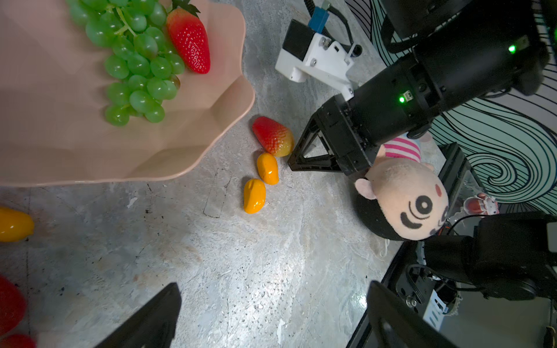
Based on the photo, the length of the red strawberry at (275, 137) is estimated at 0.060 m.
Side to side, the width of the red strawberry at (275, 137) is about 0.036 m.
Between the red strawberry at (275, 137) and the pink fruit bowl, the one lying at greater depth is the red strawberry.
